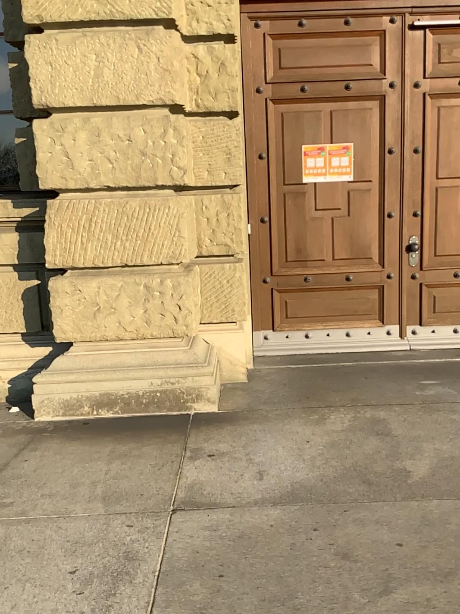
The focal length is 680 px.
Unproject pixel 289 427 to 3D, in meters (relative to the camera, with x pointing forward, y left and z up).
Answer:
(4.20, -0.37, -0.74)

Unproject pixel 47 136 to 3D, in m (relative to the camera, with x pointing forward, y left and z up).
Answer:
(4.41, 1.16, 1.08)

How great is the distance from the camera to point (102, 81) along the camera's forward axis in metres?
4.35

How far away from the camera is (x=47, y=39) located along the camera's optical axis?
431cm

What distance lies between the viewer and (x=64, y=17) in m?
4.29

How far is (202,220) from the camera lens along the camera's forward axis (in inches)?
190

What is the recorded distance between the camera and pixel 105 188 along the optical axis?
450 centimetres

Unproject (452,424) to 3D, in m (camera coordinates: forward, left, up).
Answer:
(4.04, -1.32, -0.70)

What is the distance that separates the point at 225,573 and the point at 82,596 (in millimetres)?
540

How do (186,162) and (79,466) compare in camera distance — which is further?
(186,162)

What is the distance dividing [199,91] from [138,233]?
113 centimetres

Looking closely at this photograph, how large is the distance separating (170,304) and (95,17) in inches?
73.1

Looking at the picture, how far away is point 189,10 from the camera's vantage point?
4653mm

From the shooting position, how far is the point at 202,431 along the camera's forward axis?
4.23m

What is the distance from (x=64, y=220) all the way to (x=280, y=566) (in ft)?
9.11

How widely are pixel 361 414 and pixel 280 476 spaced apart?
40.5 inches

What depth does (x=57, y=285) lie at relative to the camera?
4630 millimetres

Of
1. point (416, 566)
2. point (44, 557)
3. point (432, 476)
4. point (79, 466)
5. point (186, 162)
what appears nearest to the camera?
point (416, 566)

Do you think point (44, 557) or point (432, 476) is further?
point (432, 476)

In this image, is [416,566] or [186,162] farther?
[186,162]

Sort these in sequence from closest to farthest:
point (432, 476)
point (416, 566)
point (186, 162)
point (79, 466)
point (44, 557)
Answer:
point (416, 566) < point (44, 557) < point (432, 476) < point (79, 466) < point (186, 162)

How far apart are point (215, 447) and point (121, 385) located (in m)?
0.79

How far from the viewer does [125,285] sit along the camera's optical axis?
4.59 meters
